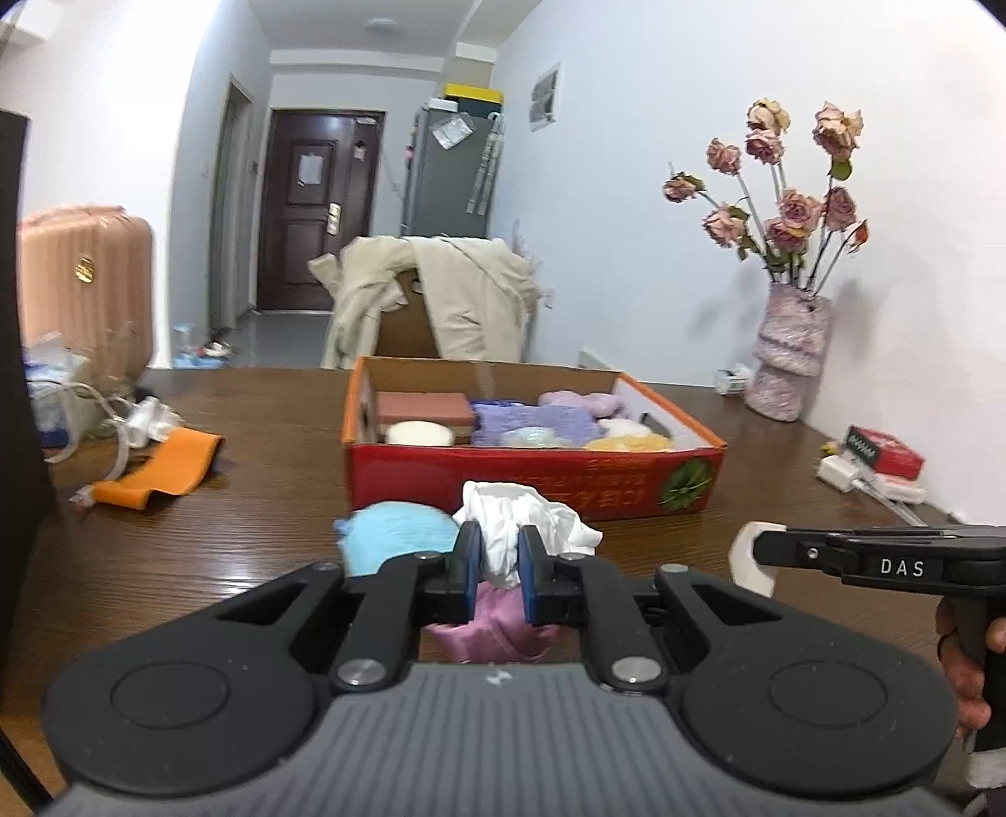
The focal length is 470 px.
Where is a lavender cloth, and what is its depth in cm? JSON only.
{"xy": [571, 423], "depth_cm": 48.1}
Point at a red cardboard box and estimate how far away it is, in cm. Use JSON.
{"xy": [602, 486], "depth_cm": 37.5}
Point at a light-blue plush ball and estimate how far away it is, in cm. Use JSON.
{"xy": [382, 531], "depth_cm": 28.5}
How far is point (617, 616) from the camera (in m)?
0.074
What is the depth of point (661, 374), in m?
1.258
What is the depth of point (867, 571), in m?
0.143
